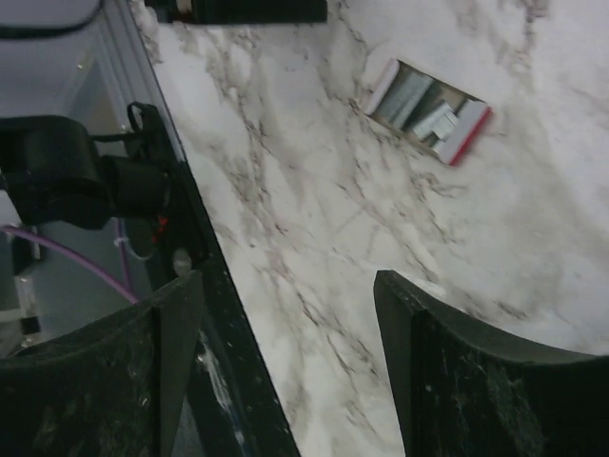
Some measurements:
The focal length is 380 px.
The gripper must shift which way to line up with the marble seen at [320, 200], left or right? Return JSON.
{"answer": "right"}
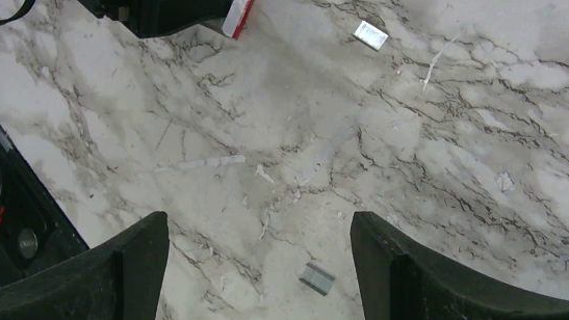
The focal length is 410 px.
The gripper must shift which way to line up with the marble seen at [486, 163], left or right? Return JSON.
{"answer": "right"}
